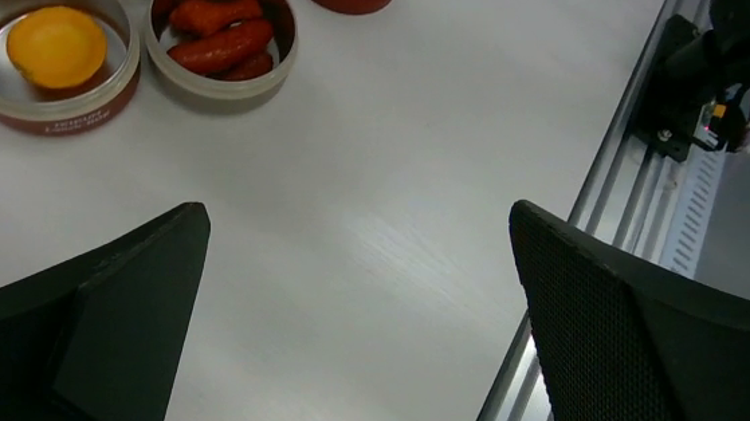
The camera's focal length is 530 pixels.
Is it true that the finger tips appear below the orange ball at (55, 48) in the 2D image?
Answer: yes
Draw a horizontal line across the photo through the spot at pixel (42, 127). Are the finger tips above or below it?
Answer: below
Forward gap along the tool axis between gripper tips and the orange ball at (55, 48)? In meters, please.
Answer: 0.205 m
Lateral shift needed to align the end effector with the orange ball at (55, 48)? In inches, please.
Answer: left: 8.3 in
